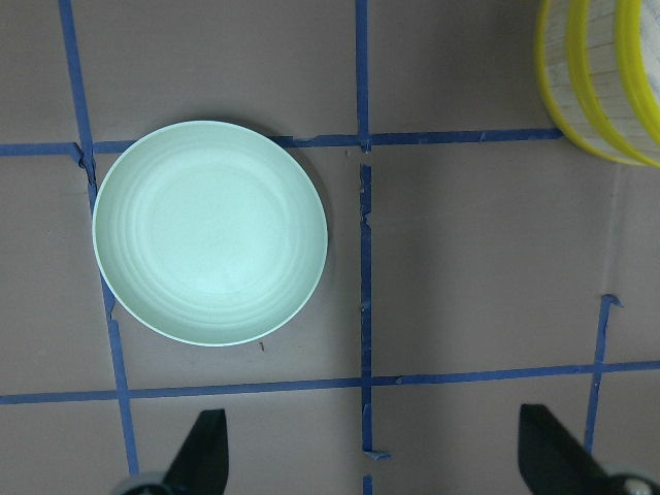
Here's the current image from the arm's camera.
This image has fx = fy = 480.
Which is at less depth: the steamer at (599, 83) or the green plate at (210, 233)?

The steamer is nearer.

